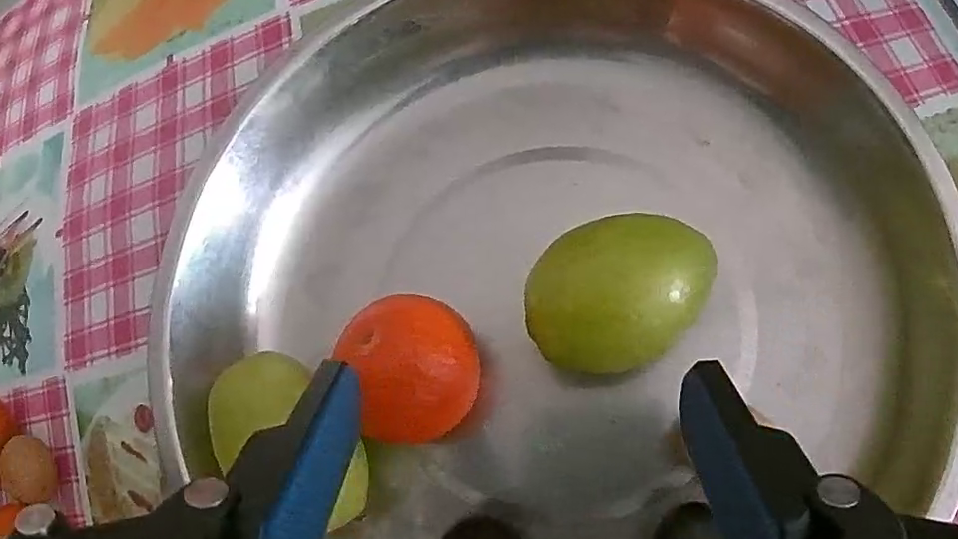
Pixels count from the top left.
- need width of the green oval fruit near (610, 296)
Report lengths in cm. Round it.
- 5cm
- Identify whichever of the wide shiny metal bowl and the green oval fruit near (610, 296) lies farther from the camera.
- the wide shiny metal bowl
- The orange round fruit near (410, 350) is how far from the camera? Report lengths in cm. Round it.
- 14cm
